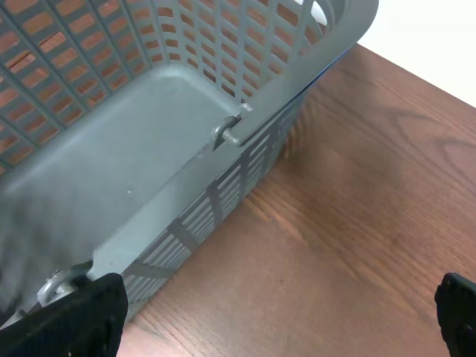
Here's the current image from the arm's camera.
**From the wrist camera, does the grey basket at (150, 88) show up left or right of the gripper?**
Left.

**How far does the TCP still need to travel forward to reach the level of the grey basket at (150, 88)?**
~39.8 cm.

